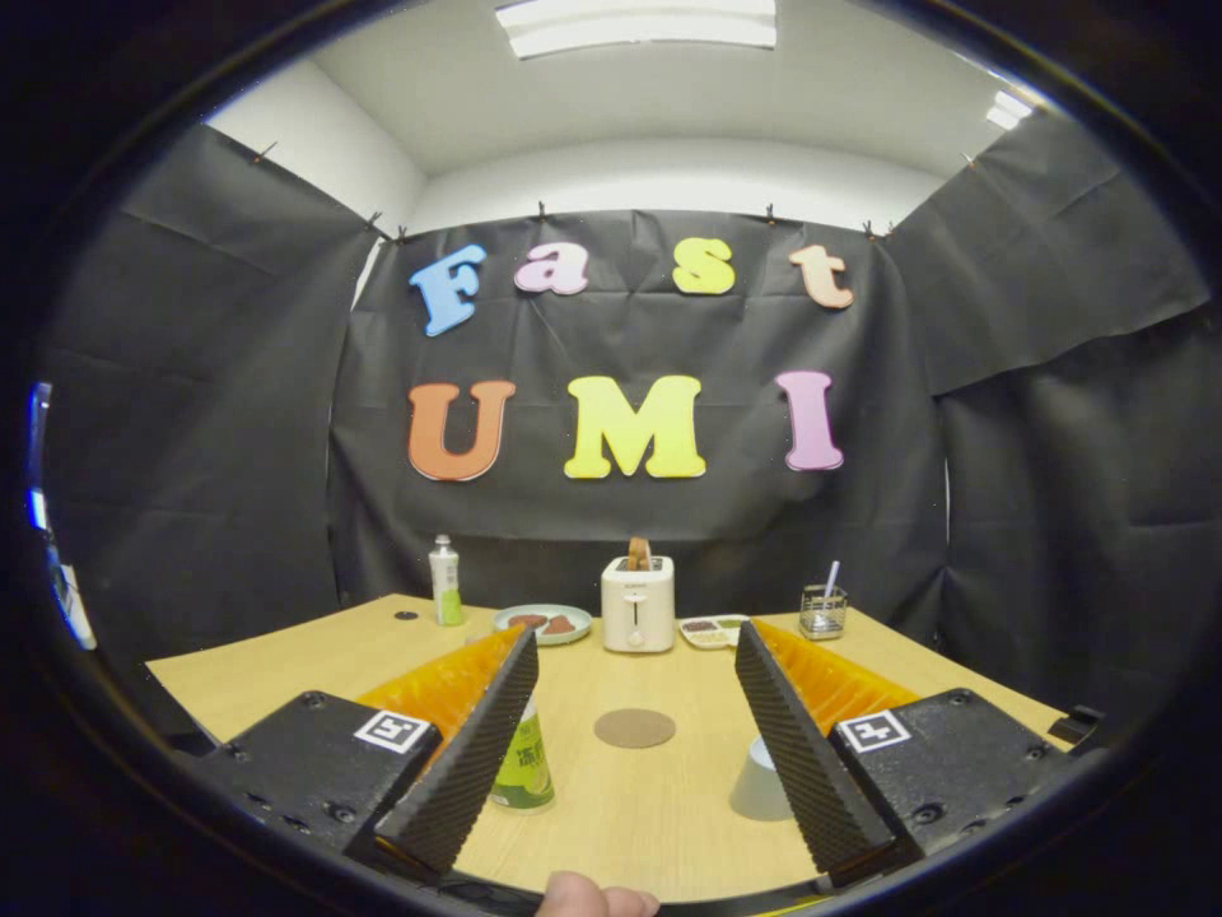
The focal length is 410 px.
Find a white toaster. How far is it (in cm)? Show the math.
Position in the image: (637, 601)
Edges: (601, 604), (674, 604)
Apparent size = 674 − 601 = 73 px
True size ≈ 12.3 cm
Depth = focal length × true size ÷ apparent size = 410 × 12.3 ÷ 73 = 69.1 cm
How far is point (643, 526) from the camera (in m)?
0.955
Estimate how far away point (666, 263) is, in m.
1.079
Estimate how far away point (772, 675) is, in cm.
10.1
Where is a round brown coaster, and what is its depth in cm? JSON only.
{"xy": [634, 729], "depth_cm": 37.5}
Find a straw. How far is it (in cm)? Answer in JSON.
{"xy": [833, 576], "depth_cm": 70.7}
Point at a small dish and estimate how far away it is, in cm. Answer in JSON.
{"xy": [713, 629], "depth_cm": 72.0}
